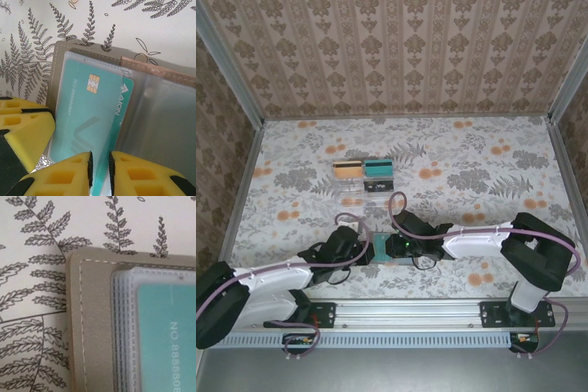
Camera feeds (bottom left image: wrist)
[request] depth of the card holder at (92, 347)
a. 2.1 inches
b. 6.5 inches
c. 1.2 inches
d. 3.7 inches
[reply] d
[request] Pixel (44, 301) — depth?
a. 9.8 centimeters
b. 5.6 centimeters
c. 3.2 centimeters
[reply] a
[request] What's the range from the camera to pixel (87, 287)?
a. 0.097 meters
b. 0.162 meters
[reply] a
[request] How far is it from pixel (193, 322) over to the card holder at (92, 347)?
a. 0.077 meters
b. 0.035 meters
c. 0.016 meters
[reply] b
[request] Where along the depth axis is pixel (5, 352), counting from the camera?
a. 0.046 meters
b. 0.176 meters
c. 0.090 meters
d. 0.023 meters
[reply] c
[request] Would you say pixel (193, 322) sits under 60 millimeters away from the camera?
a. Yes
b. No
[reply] b
